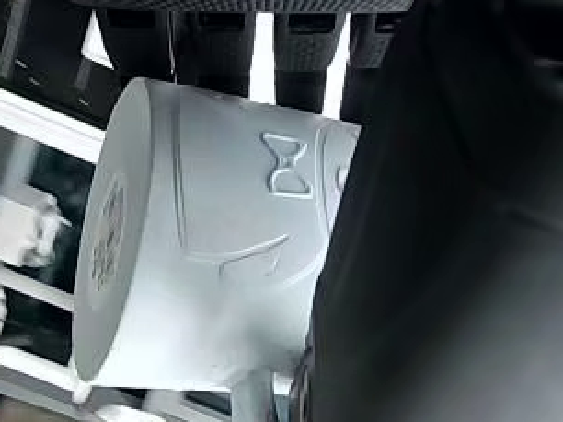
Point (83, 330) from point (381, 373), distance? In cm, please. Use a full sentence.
The direct distance between point (83, 330) and point (381, 373) works out to 9.0 cm.
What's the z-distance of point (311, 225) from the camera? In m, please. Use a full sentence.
Point (311, 225) is at a depth of 0.105 m.
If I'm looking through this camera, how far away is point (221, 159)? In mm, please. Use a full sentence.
The camera sees point (221, 159) at a depth of 105 mm.
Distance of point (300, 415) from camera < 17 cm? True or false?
True.
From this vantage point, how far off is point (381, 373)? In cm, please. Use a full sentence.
The range from the camera to point (381, 373) is 6.3 cm.
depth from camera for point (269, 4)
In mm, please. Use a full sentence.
The z-distance from the camera to point (269, 4) is 86 mm.
